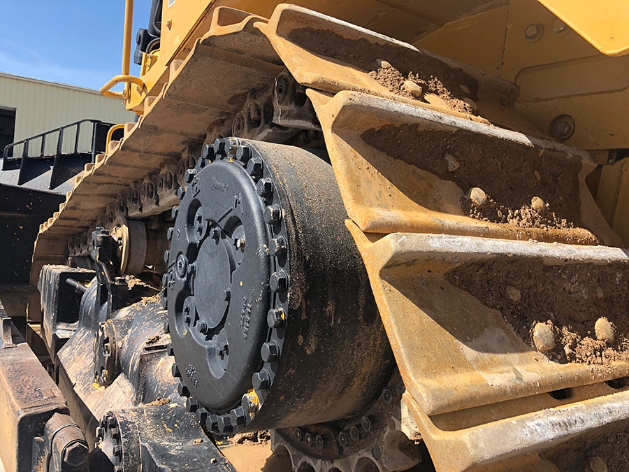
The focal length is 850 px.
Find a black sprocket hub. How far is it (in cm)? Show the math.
Position in the image: (270, 294)
Opposite edges: (238, 140), (295, 424)
Span in pixels = √((295 − 238)² + (424 − 140)²) = 290 px
Physical span ≈ 56.0 cm
Depth = focal length × physical span / span in pixels = 850 × 56.0 / 290 = 164.1 cm
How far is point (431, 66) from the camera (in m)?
1.808
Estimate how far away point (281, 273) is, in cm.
155.2
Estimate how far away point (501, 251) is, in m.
1.472
